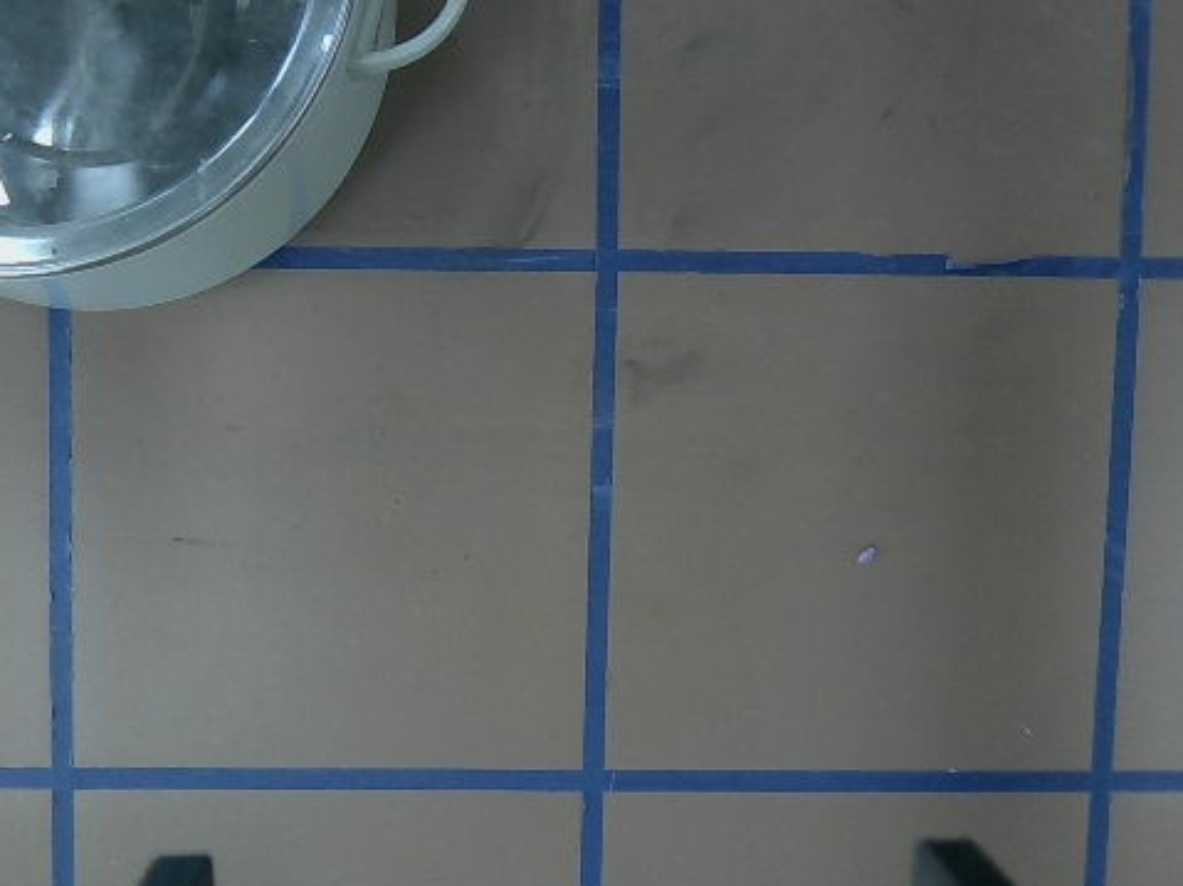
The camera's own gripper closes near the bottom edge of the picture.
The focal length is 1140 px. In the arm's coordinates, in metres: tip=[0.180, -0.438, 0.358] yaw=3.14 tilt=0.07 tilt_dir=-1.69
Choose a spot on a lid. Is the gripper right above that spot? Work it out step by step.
Lid: at (1, 109)
Going straight down, the gripper lands at: (493, 561)
Error right in the picture: about -0.181 m
Error up in the picture: about 0.183 m
Picture right, in the arm's axes = (cos(yaw), sin(yaw)) = (cos(3.14), sin(3.14)) = (-1.000, 0.002)
Picture up, in the arm's axes = (-sin(yaw), cos(yaw)) = (-0.002, -1.000)
Move = error right * picture right + error up * picture up = -0.181 * (-1.000, 0.002) + 0.183 * (-0.002, -1.000) = (0.181, -0.183) m
Goal = tip + move = (0.180, -0.438) + (0.181, -0.183) = (0.361, -0.621) m
Distance to move = sqrt(0.181^2 + (-0.183)^2) = 0.257 m
Lined up (within 0.02 m)? 0.257 >= 0.02, so no
